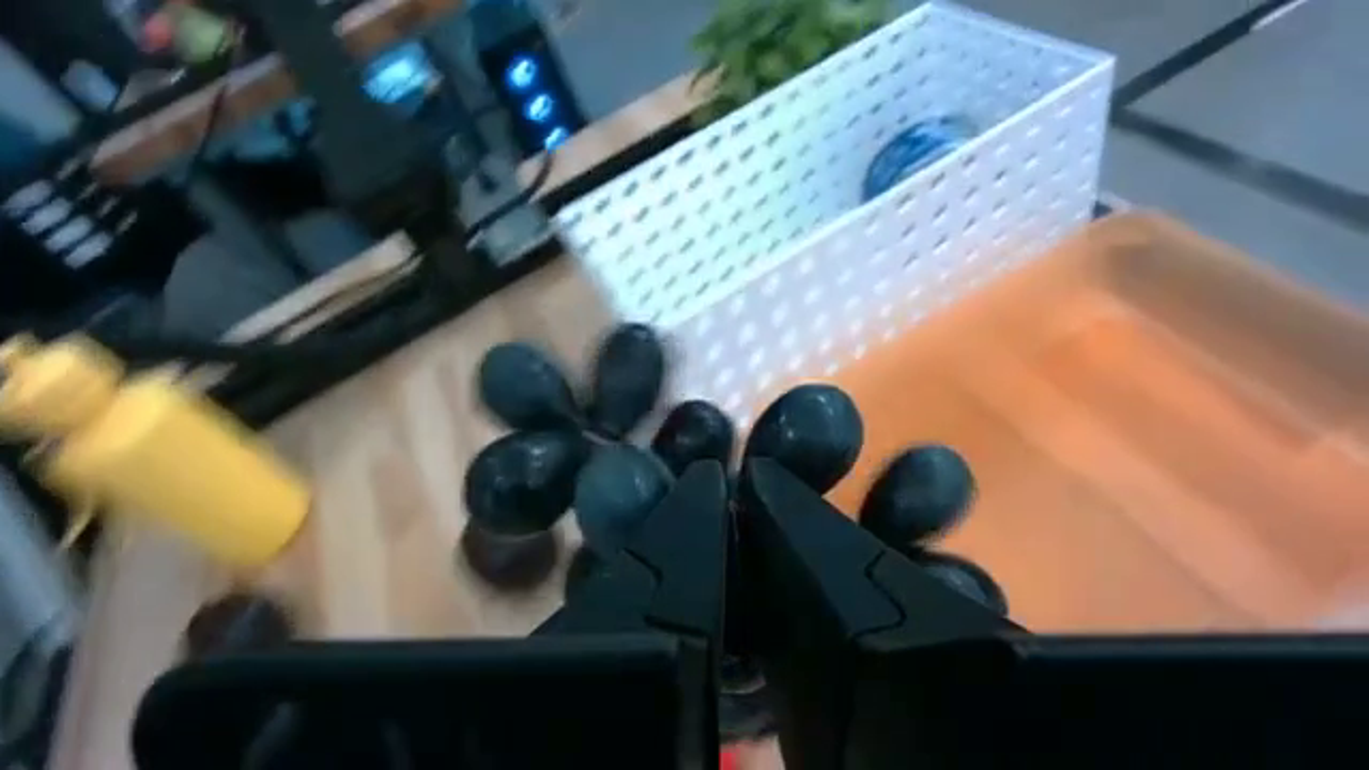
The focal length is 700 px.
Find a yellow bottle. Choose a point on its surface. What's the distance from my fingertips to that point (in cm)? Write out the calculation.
Where the fingertips would meet: pixel (748, 499), depth ≈ 10.9 cm
Yellow bottle: pixel (150, 450), depth ≈ 40.5 cm
Ahead = object depth - fingertip depth = 40.5 - 10.9 = 29.6 cm
Right of the fingertips ≈ -32.2 cm
Down from the fingertips ≈ 2.2 cm
Total distance = √(ahead² + right² + down²) = √(29.6² + (-32.2)² + 2.2²) = 43.8 cm
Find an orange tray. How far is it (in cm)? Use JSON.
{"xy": [1139, 381], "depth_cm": 37.0}
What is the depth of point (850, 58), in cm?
44.6
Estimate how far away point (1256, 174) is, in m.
1.550
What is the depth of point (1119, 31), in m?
2.039
